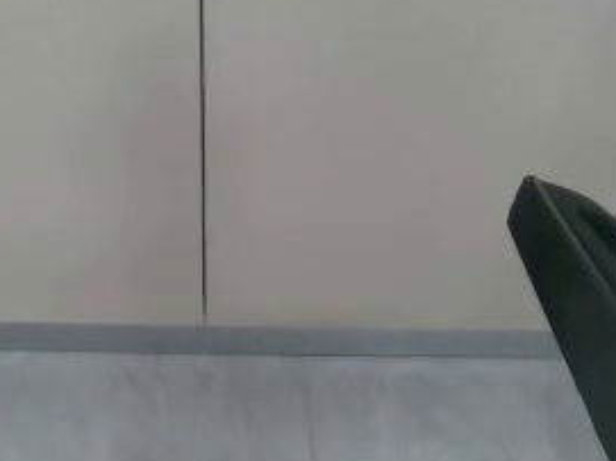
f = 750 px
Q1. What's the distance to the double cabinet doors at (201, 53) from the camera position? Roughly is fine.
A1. 0.60 meters.

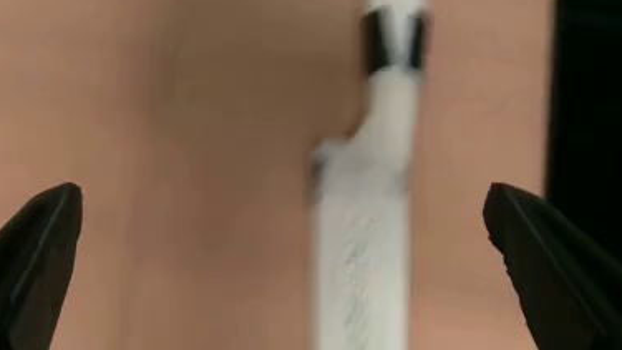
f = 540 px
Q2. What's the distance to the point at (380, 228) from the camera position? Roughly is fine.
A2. 0.26 meters.

